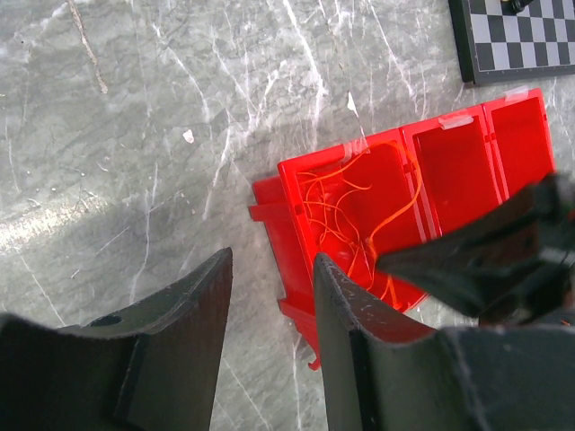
[request] For this image, determine the depth of the surface at <416, 172>. No need to be exact.
[reply] 0.30 metres
[request] Guess how far the surface at <421, 406> is from the lens. No need to be exact.
[reply] 0.04 metres
[request] The surface at <310, 338> vs the surface at <381, 37>, which is nearer the lens?
[reply] The surface at <310, 338>
